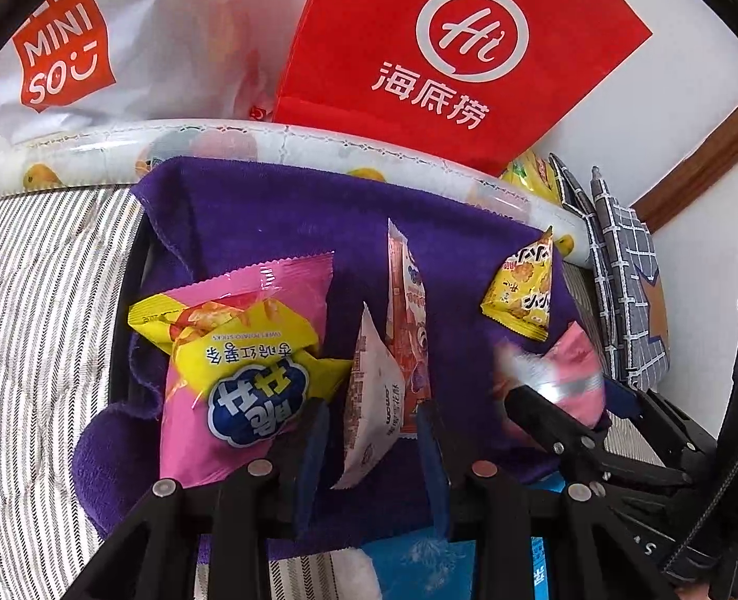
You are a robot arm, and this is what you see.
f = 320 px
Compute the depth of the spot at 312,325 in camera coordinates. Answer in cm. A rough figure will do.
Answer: 12 cm
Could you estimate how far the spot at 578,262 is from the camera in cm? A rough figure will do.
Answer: 35 cm
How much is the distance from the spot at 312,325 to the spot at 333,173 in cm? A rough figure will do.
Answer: 12 cm
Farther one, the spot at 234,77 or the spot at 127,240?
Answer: the spot at 234,77
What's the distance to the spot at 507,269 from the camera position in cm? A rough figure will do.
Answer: 24 cm
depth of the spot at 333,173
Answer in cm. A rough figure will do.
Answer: 20 cm
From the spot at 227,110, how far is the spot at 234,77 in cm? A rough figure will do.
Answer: 3 cm
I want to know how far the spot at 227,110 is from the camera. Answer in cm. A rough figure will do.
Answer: 21 cm
